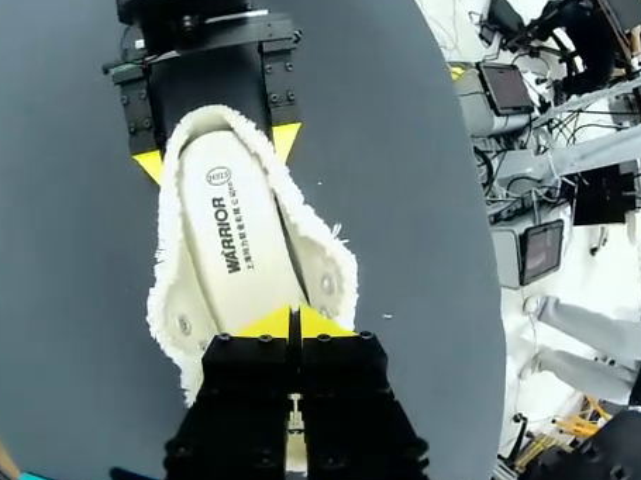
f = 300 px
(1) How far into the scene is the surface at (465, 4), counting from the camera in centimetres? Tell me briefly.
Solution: Estimated at 119.9 centimetres.
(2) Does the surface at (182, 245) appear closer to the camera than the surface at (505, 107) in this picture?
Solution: Yes.
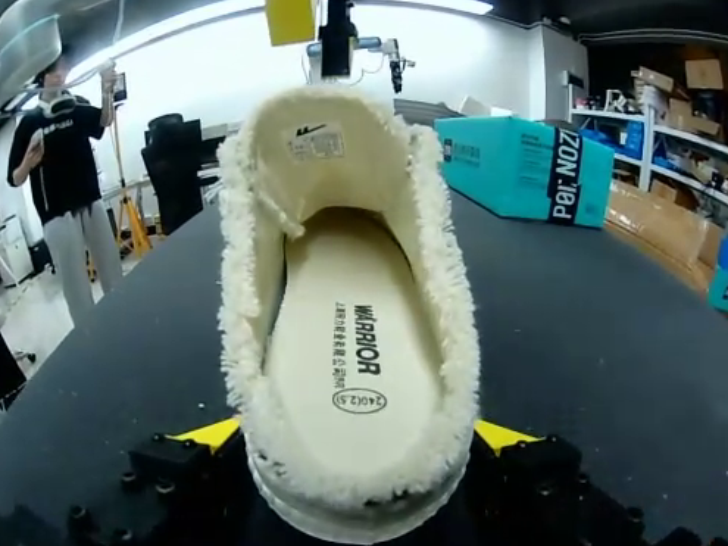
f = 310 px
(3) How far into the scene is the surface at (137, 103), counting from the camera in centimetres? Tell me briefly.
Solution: Estimated at 239.3 centimetres.
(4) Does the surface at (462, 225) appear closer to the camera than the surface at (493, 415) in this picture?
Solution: No.
